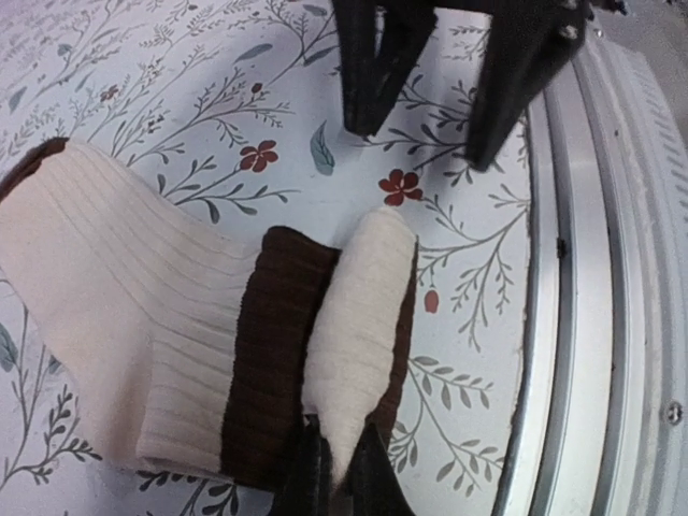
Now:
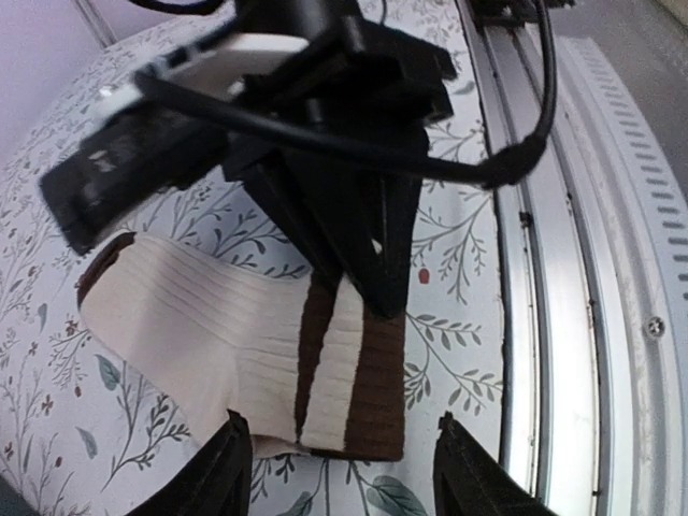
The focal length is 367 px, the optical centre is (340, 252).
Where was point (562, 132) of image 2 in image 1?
[610, 153]
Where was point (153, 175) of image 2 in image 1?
moved
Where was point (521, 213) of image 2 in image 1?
[558, 239]
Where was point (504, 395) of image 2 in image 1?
[503, 474]
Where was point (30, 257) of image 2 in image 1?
out of view
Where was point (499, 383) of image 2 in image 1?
[501, 459]
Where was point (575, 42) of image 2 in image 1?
[627, 53]
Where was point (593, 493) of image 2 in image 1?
out of view
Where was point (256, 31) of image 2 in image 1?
out of view
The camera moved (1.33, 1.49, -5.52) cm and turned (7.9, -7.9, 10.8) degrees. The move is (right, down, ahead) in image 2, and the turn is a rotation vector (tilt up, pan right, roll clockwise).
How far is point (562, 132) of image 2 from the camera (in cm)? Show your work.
Match in image 1: (610, 153)
Lens distortion: too large to triangulate
Depth by eye ~ 20.0 cm
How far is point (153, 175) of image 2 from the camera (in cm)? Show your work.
Match in image 1: it moved, so can't triangulate
Depth by eye ~ 8.2 cm
